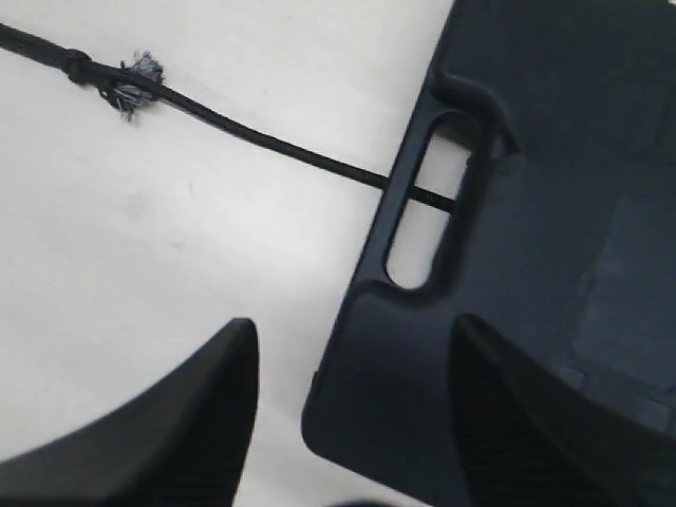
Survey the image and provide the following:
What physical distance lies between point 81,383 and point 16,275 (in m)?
0.078

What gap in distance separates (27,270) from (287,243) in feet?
0.514

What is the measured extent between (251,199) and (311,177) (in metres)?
0.037

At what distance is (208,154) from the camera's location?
1.039ft

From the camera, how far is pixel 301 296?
0.976ft

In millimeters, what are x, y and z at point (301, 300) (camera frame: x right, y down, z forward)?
(-20, 39, 297)

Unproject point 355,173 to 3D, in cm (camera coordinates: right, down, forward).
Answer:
(1.1, -3.5, 30.7)

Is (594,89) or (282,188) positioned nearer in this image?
(594,89)

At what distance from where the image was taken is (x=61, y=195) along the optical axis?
1.048 ft

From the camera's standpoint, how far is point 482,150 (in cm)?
25.6

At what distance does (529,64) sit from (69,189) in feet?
0.886

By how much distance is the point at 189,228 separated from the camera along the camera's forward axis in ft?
1.015

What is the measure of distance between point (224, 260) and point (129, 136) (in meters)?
0.099

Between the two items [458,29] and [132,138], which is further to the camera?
[132,138]

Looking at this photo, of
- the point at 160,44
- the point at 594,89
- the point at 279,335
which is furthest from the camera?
the point at 160,44

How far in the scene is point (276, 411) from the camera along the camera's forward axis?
290 mm

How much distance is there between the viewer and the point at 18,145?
1.074ft

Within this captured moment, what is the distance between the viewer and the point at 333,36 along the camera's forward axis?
1.062ft

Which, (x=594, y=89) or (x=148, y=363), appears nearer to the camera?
(x=594, y=89)

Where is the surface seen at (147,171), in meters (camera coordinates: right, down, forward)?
(-0.115, -0.037, 0.318)

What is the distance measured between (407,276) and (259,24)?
18.2cm

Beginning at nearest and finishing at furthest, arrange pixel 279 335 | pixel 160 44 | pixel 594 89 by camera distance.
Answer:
1. pixel 594 89
2. pixel 279 335
3. pixel 160 44

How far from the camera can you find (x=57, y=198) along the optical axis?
0.319 meters
